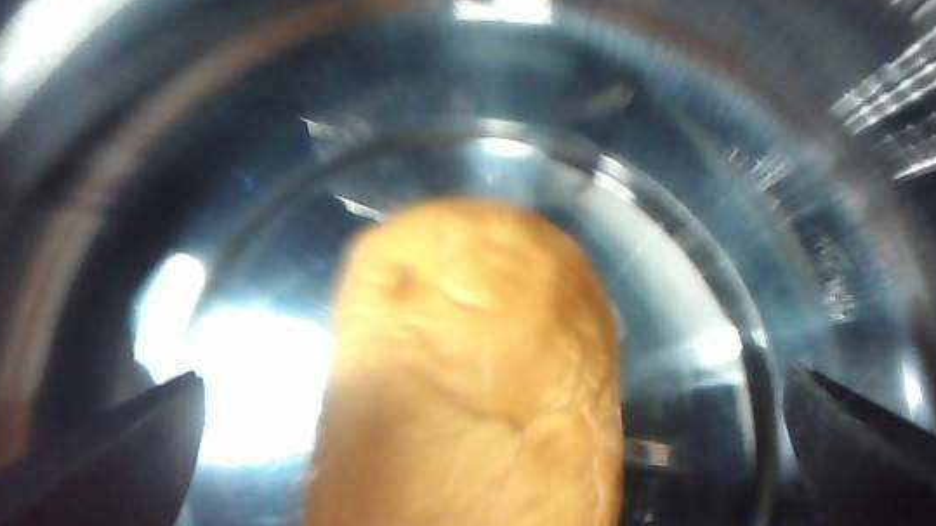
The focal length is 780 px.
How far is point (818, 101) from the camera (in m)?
0.14
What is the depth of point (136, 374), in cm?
16.8
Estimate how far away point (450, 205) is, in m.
0.12
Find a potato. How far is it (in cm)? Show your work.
Location: (466, 424)
Endpoints: (323, 409), (620, 409)
Apparent size = 620 - 323 = 297 px
True size ≈ 4.3 cm
Depth = focal length * true size / apparent size = 780 * 4.3 / 297 = 11.3 cm
